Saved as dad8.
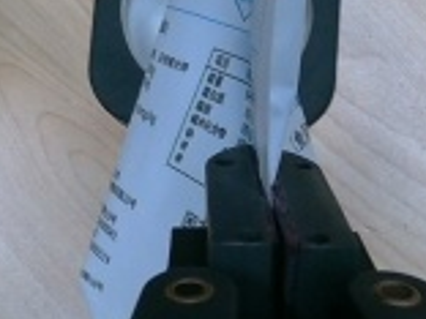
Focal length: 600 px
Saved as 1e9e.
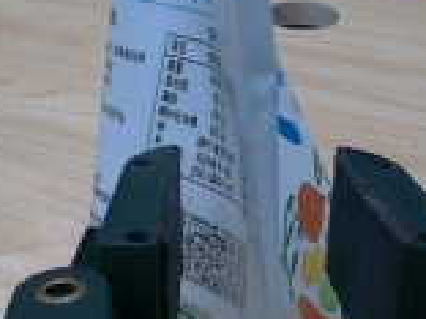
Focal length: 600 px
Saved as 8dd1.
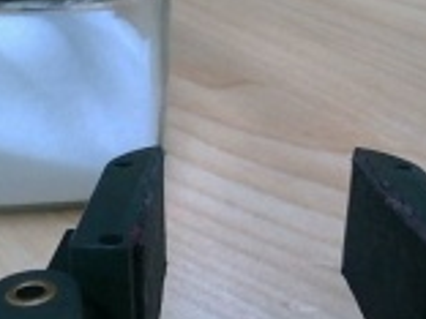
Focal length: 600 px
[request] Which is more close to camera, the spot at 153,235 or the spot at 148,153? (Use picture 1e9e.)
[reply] the spot at 153,235
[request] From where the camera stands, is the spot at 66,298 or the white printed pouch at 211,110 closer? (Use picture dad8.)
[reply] the white printed pouch at 211,110
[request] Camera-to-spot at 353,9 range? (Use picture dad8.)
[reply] about 263 millimetres
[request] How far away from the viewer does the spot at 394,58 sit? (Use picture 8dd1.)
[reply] about 225 millimetres
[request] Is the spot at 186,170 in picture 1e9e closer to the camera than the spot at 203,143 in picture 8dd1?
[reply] yes
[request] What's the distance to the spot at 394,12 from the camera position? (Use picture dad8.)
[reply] about 263 millimetres
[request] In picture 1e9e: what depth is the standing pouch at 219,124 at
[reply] about 94 millimetres
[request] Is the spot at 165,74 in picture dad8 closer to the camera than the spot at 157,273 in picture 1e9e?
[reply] no
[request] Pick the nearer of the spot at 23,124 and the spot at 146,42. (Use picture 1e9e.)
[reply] the spot at 146,42
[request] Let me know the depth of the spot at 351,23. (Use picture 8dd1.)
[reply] about 239 millimetres
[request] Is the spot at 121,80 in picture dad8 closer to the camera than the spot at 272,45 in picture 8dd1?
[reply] yes
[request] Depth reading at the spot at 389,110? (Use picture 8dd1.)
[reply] about 204 millimetres
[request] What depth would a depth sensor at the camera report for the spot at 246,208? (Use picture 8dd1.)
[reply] about 168 millimetres
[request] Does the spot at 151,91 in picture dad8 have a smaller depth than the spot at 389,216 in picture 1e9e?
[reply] no
